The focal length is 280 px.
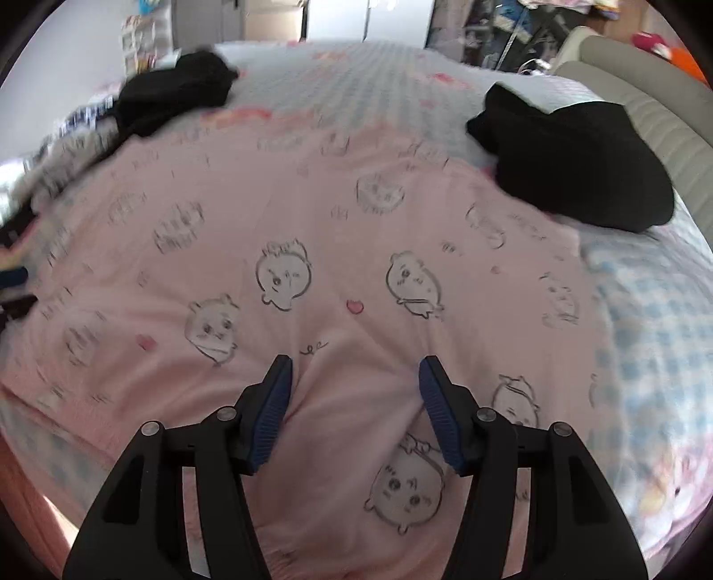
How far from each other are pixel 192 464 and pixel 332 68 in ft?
2.448

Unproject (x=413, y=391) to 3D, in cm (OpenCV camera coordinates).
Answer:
(2.7, 4.7, 12.0)

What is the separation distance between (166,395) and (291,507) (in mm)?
78

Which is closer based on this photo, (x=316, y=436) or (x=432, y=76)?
(x=316, y=436)

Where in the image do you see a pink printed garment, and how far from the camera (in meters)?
(338, 232), 0.175 meters

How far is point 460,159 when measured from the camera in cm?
27.2

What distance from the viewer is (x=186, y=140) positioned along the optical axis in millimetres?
259

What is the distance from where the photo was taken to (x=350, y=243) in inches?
6.72

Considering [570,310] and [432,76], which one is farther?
[432,76]

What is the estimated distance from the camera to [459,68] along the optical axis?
66.9cm

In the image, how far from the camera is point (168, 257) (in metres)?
0.147

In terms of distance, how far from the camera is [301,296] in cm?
14.3

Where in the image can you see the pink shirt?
[321, 249]

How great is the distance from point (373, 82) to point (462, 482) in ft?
2.009

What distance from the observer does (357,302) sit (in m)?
0.145

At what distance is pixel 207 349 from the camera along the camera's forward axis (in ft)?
0.391

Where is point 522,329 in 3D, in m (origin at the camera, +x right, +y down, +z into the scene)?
(0.103, 0.024, 0.145)

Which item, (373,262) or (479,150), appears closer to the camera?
(373,262)

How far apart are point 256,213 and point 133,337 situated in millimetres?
115
